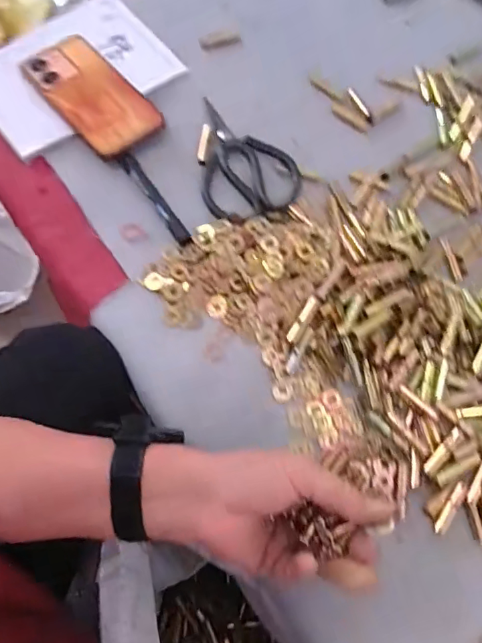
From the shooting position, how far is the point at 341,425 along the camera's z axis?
41.6 cm

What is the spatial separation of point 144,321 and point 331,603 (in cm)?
28.8

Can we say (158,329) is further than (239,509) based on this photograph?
Yes

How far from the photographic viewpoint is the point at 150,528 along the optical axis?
0.31 m

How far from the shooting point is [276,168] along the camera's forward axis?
0.51m

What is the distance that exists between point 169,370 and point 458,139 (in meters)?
0.37

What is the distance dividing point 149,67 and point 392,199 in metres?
0.28

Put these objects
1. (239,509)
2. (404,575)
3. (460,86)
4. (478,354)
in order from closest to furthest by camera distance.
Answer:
(239,509) → (404,575) → (478,354) → (460,86)

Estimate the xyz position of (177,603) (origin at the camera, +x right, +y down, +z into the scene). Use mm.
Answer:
(-75, 336, 548)

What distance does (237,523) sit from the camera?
0.31 meters

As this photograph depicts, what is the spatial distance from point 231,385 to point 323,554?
0.17m

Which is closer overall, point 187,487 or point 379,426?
point 187,487

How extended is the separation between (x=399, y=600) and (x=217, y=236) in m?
0.34

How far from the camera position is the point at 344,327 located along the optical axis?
1.396 feet

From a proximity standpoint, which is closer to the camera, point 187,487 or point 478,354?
point 187,487

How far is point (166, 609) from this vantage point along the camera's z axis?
0.55 meters

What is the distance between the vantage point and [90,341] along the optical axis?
0.43 meters

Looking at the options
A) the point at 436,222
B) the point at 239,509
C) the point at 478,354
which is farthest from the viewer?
the point at 436,222

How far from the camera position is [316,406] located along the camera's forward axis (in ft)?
1.38

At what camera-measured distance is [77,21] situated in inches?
22.27

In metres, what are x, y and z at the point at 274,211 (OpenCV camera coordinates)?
(0.030, -0.097, 0.481)

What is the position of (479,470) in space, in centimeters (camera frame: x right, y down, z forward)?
(18.9, 12.1, 39.1)

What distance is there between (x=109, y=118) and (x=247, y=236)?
17.5 cm
